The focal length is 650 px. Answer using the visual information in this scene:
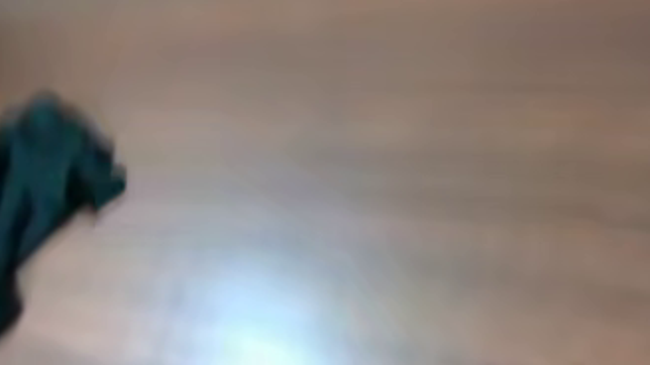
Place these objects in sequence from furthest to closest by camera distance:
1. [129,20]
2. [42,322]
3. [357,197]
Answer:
[129,20], [42,322], [357,197]

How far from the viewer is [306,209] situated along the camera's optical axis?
1.541 ft

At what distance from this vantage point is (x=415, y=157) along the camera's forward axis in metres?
0.45

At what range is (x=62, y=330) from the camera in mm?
511

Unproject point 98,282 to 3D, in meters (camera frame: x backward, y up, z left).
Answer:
(-0.523, -0.082, 0.184)

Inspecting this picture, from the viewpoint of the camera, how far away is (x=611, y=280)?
0.34 m

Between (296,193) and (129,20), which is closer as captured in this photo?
(296,193)

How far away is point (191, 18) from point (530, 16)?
1.188 ft

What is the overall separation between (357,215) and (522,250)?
118 mm

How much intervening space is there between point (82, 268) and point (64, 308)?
0.04m

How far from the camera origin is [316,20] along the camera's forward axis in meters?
0.59

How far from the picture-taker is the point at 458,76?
0.48m

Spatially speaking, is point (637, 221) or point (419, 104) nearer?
point (637, 221)

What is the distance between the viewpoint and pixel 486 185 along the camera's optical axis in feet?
1.36

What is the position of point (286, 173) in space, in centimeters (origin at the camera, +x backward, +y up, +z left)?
(-49.9, 0.6, 2.9)

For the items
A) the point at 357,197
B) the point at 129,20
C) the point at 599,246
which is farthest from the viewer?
the point at 129,20

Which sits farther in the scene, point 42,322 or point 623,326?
point 42,322

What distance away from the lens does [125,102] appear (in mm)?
654

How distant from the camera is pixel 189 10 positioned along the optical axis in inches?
27.53

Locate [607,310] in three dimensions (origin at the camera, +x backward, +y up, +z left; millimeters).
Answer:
(-336, -69, -151)

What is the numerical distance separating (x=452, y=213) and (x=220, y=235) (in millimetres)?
182

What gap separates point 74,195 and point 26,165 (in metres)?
0.06

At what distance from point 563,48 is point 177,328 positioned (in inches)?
13.27
